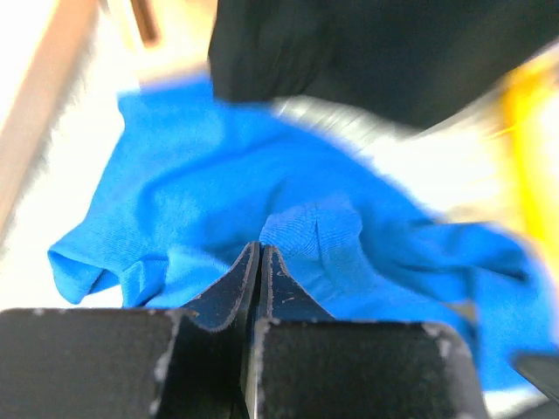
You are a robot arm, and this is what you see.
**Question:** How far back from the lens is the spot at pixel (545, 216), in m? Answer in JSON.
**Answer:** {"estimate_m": 0.274}

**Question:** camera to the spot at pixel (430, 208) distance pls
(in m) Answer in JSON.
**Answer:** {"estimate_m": 0.318}

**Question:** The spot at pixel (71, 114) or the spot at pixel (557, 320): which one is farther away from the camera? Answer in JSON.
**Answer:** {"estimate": "spot at pixel (71, 114)"}

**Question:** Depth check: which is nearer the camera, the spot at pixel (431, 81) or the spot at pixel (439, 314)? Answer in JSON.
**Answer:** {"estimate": "spot at pixel (431, 81)"}

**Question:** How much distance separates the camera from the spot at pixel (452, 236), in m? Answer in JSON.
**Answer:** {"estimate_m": 0.270}

